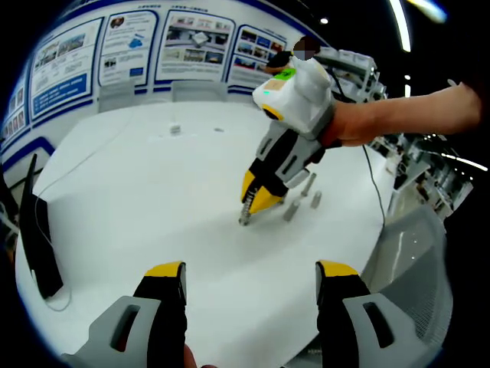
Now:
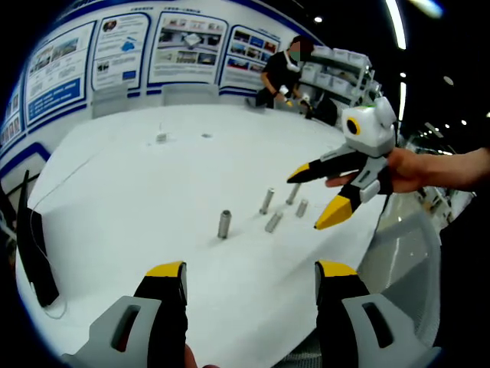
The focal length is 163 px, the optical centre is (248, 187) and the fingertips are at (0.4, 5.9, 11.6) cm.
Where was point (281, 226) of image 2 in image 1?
[297, 216]
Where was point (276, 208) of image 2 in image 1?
[292, 198]
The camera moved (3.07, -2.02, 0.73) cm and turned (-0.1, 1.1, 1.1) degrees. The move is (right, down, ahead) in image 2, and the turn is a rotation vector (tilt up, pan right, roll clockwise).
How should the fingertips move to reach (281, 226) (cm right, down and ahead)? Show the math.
Match in image 1: (297, 216)
Lens distortion: too large to triangulate
Depth ~ 30.1 cm
Right of the camera ~ 6.4 cm
Down from the camera ~ 7.4 cm
From the fingertips = (right, down, depth) - fingertips = (6.4, 7.4, 30.1) - (0.4, 5.9, 11.6) = (6.0, 1.5, 18.5) cm
Would the fingertips close on that exact spot? no
